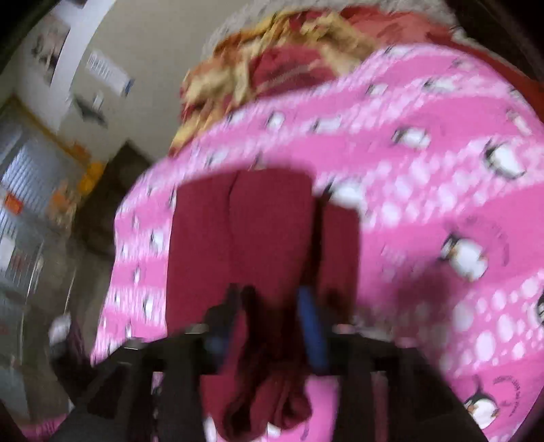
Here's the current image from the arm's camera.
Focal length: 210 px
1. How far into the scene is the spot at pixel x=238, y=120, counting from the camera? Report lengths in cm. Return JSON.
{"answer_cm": 40.0}
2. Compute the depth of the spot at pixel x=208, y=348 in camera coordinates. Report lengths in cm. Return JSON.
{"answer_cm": 7.1}
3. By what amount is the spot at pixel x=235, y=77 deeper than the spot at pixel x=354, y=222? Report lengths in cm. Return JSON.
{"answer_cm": 36.0}
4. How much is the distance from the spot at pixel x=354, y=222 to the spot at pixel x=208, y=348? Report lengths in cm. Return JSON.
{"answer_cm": 16.2}
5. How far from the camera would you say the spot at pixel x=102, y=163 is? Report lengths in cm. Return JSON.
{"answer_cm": 130.4}
